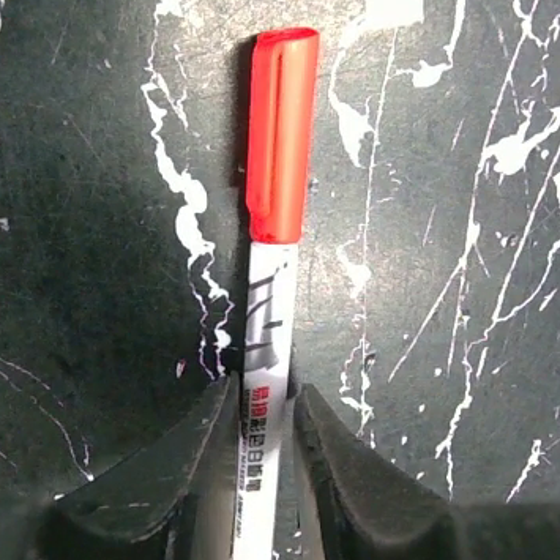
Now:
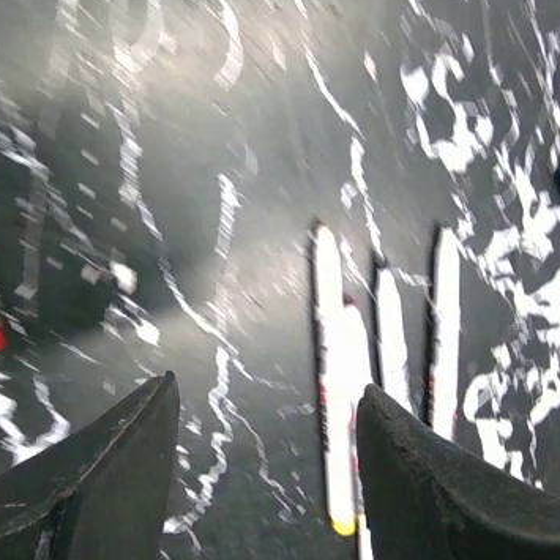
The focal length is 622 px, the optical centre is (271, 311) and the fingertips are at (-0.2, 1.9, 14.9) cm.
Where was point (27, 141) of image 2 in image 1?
[366, 384]
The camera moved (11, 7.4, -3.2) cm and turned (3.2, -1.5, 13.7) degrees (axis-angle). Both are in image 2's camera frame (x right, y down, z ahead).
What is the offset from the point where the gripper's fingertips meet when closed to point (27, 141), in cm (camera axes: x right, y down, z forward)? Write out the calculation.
In image 1: (366, 384)
Lens distortion: small
Without the rotation = (366, 384) rotated by (-3.2, 1.5, -13.7) degrees = (402, 393)
Shift in x = 402 - 27 = 375 px
Pixels from centre = 402 - 271 = 131 px
Depth = (focal length * move right - pixels from centre * move ahead) / shift = (622 * 11 - 131 * (-3.2)) / 375 = (6842 - (-419.2)) / 375 = 7261.2 / 375 = 19.4 cm
Right of the camera = (x - centre x) * depth / focal length = (27 - 271) * 19.4 / 622 = -7.6 cm
Down from the camera = (y - centre y) * depth / focal length = (141 - 311) * 19.4 / 622 = -5.3 cm
Offset = (right, down, depth) - fingertips = (-7.6, -5.3, 19.4) - (-0.2, 1.9, 14.9) = (-7.4, -7.2, 4.5) cm
Between the fingers? no
